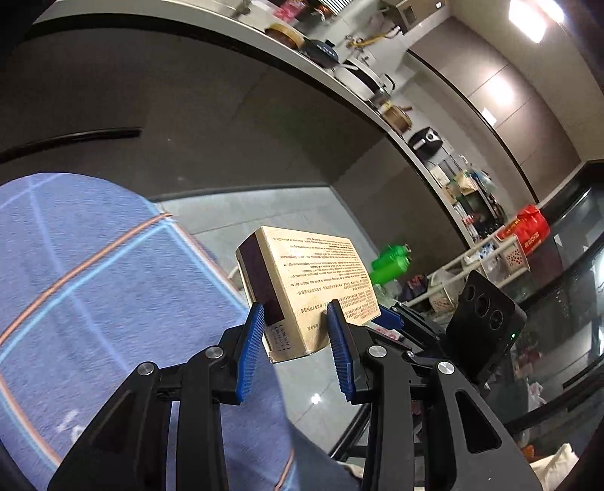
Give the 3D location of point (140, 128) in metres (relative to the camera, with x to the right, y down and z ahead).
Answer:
(-0.472, -0.381, 0.509)

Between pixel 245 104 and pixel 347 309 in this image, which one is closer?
pixel 347 309

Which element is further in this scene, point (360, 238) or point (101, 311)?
point (360, 238)

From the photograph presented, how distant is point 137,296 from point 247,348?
19.0cm

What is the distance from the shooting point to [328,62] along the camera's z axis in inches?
40.13

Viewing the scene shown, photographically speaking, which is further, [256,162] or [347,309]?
[256,162]

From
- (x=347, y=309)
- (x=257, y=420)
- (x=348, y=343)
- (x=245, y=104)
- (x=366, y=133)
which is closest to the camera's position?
(x=348, y=343)

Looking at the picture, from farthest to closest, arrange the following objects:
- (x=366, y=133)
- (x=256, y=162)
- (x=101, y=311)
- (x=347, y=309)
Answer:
1. (x=366, y=133)
2. (x=256, y=162)
3. (x=101, y=311)
4. (x=347, y=309)

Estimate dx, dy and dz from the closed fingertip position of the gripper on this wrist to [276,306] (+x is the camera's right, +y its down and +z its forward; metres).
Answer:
(-0.010, -0.008, -0.015)

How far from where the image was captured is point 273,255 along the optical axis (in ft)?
0.39

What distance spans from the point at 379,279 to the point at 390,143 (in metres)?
1.08

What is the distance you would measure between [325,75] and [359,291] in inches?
37.29

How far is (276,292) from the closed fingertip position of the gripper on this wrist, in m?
0.02

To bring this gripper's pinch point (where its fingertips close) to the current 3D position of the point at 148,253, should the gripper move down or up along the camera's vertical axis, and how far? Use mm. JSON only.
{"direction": "up", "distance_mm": 36}

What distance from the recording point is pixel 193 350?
21.0cm

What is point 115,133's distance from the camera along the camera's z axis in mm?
454

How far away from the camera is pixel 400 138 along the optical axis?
5.090 ft

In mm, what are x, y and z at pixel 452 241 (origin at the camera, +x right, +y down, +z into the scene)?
(1221, -97, 1526)

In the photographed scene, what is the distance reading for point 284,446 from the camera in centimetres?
19.8

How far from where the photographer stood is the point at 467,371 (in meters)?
0.15

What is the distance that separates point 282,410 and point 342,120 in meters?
1.32

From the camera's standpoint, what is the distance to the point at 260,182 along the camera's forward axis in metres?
1.29

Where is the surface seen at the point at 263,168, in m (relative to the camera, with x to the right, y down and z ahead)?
(-0.178, -0.456, 1.175)

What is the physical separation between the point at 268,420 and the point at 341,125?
4.486 ft

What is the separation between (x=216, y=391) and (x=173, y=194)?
3.439 ft

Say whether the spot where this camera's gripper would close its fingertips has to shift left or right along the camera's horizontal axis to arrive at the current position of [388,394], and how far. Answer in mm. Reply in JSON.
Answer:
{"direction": "right", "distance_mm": 26}

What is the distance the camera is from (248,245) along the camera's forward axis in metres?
0.13
